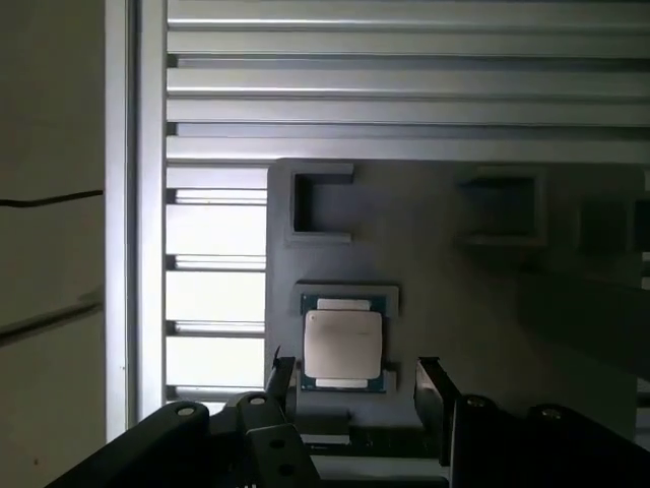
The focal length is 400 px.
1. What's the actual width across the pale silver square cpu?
4.2 centimeters
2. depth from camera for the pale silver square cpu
21.8 centimeters
